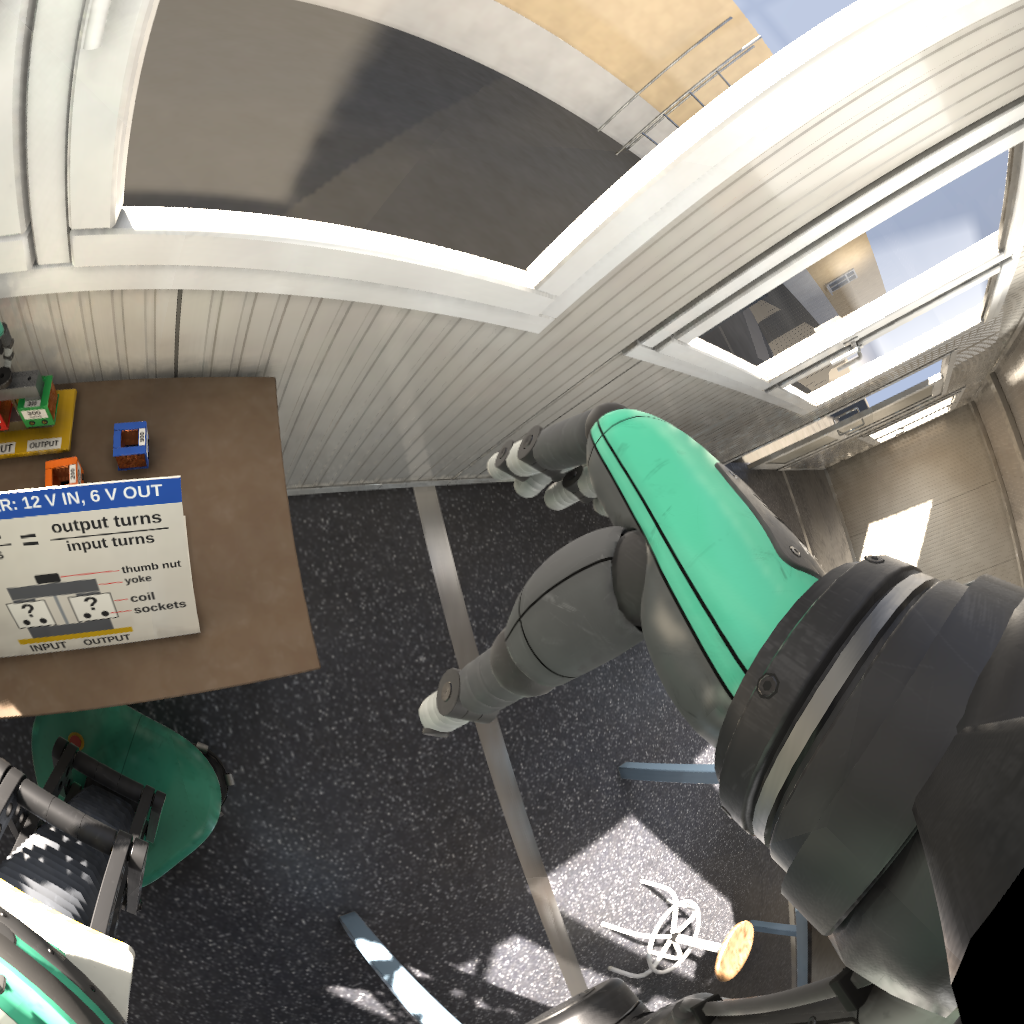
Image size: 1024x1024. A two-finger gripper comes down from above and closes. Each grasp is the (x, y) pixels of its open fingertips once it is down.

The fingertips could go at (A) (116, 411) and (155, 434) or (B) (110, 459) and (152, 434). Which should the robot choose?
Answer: B

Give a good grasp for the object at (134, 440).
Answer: [[110, 448], [152, 445]]

